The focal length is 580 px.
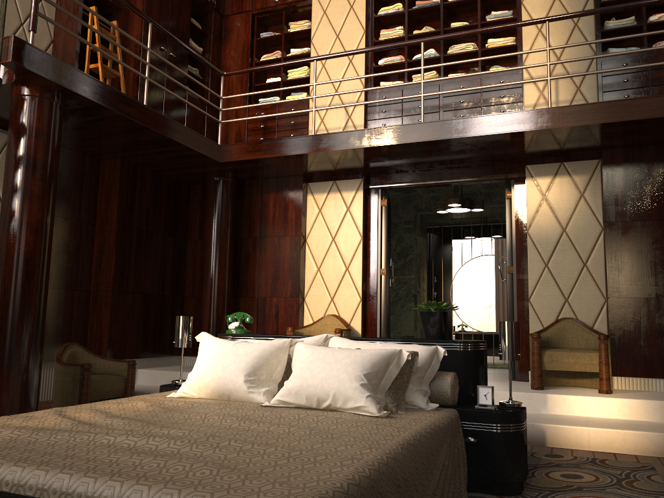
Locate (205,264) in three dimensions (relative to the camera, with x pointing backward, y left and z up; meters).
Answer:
(-5.58, 1.22, -0.15)

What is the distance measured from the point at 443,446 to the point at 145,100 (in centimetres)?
353

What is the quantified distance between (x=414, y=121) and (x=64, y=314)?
3613 millimetres

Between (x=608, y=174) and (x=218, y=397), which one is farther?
(x=608, y=174)

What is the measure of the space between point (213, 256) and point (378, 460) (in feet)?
14.0

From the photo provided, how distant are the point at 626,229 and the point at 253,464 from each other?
4.10m

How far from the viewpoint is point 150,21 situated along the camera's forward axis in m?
4.54

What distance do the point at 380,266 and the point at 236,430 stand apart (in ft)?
12.6

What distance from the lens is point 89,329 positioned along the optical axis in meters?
5.15

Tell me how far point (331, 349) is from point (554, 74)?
379cm

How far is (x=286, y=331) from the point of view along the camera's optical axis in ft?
18.3

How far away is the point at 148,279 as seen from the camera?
5.57 m

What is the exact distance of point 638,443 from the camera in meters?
3.40

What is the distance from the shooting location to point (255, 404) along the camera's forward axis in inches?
94.0

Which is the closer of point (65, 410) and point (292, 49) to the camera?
point (65, 410)

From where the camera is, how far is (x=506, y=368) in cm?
642

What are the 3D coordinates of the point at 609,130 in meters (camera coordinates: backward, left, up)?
(-4.27, -2.06, 0.88)

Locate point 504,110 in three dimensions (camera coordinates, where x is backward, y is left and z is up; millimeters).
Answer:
(-5209, -1565, 1254)

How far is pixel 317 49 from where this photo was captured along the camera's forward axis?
596 centimetres

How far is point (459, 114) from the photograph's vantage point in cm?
537

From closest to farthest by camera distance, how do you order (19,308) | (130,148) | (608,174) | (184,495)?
1. (184,495)
2. (19,308)
3. (608,174)
4. (130,148)

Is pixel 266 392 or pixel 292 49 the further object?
pixel 292 49

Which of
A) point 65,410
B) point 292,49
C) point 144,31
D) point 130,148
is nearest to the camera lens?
point 65,410
